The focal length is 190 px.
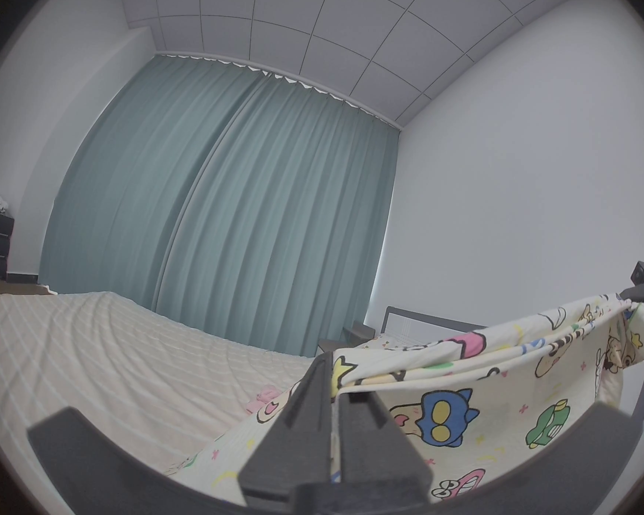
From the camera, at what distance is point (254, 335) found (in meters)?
1.370

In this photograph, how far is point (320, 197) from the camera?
1.631 m

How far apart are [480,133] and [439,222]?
26.50 inches

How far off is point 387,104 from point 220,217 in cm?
208.0

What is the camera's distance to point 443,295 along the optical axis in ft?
2.994

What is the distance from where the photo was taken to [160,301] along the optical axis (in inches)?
46.51

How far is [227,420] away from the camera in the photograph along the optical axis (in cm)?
43.6

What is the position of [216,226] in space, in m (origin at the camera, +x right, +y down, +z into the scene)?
(-0.811, -0.237, 1.362)

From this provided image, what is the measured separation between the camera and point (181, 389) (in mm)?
486

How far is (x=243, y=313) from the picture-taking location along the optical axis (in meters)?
1.367

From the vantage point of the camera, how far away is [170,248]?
1.237 metres

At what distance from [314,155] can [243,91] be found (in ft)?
3.421

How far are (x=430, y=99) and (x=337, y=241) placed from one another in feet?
5.900

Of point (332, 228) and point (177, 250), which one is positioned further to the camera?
point (332, 228)

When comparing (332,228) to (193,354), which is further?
(332,228)

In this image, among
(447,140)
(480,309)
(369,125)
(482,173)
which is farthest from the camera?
(369,125)

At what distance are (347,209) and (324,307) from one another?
0.889m

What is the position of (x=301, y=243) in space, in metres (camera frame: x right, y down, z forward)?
(-0.165, -0.112, 1.513)

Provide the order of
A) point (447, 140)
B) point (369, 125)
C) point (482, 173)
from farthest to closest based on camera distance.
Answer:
point (369, 125)
point (447, 140)
point (482, 173)

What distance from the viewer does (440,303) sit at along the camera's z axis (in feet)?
3.002

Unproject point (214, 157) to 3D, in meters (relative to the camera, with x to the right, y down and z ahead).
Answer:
(-0.898, -0.817, 1.367)

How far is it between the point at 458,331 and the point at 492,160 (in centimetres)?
95.4

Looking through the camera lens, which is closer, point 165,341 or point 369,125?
point 165,341
